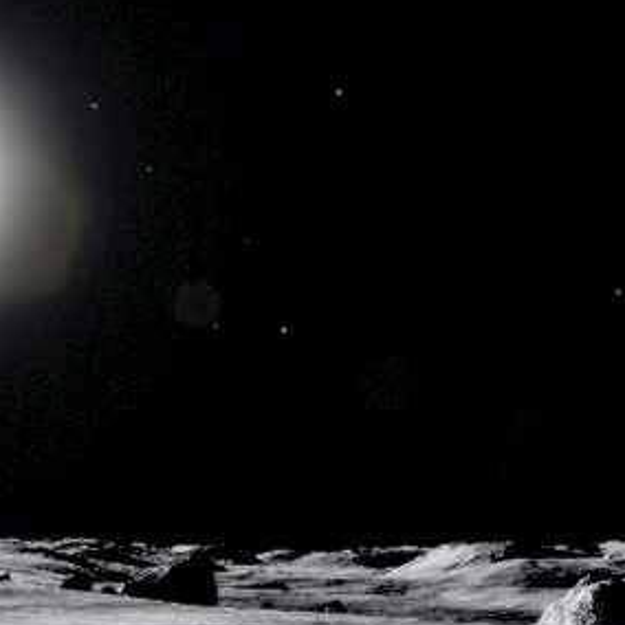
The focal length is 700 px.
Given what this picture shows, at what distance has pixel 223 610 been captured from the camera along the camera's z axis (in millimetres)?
59198

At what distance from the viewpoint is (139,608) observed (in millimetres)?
57424

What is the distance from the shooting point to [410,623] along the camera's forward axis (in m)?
54.1

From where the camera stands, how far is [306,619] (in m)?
54.3
